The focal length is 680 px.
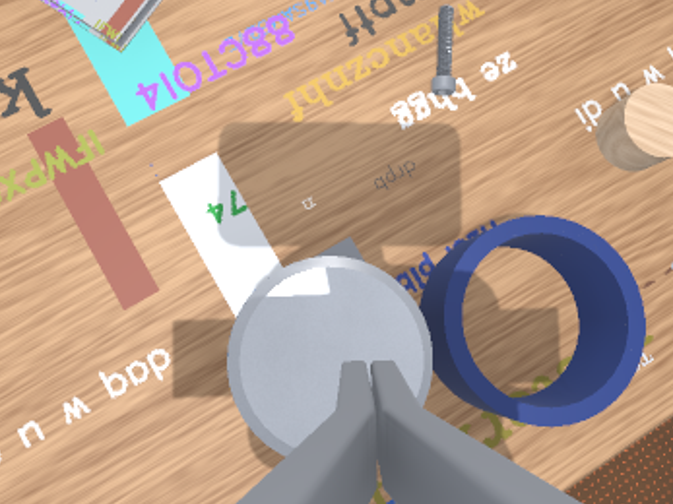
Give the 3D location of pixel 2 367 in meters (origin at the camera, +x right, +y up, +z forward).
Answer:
(-0.155, -0.053, 0.319)

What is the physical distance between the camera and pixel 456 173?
0.355 meters

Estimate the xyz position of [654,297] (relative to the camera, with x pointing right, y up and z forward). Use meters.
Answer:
(0.167, -0.024, 0.359)

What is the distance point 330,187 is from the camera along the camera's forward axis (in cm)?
34.7

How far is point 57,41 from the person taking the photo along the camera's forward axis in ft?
1.116

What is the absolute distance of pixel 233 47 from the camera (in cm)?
35.0

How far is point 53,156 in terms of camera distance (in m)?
0.333

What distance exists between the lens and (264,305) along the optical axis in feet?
0.704

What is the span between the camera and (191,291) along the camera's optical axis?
1.091ft

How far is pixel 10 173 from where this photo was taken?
33.0 cm
